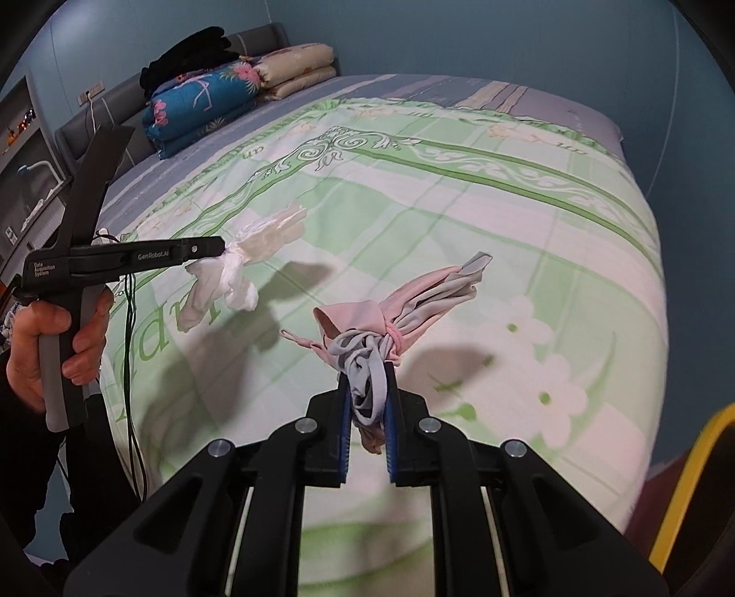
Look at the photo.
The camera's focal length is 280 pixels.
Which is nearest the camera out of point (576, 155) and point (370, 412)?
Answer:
point (370, 412)
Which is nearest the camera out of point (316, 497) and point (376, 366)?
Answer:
point (376, 366)
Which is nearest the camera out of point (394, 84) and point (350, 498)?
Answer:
point (350, 498)
